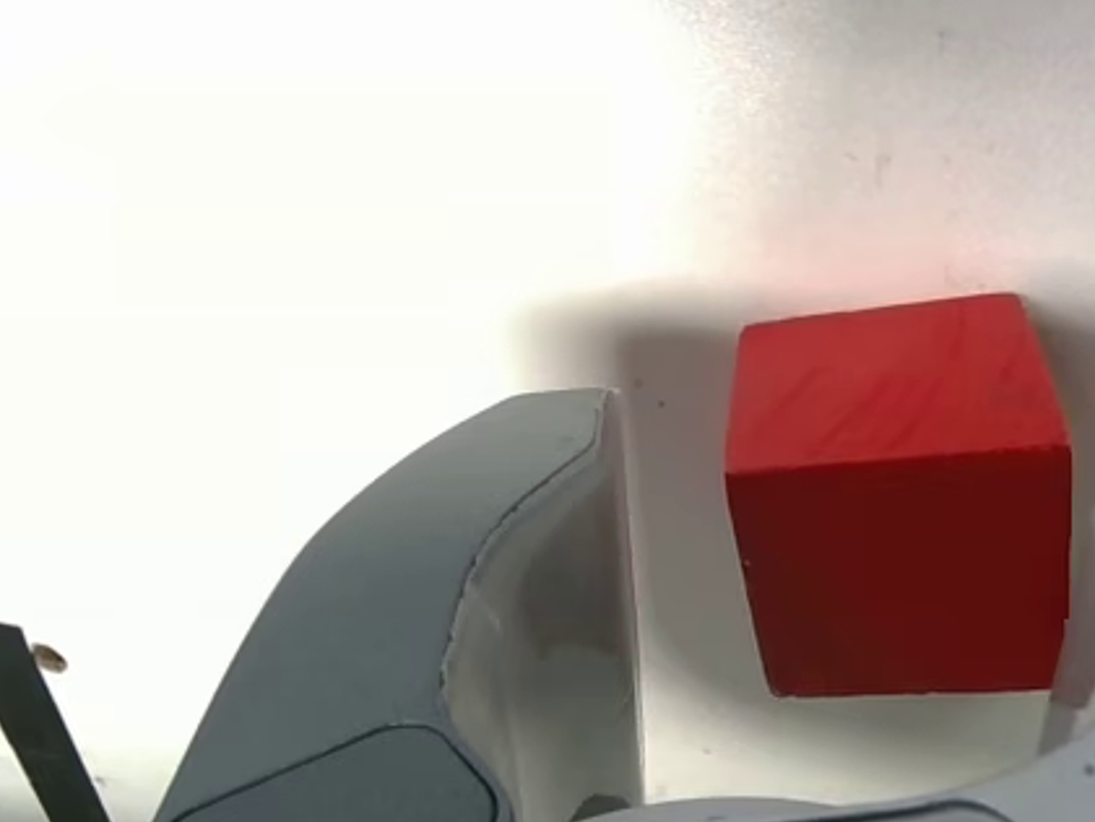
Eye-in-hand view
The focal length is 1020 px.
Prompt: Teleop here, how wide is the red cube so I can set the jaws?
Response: Around 4 cm

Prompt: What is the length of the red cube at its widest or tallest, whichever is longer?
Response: Around 5 cm

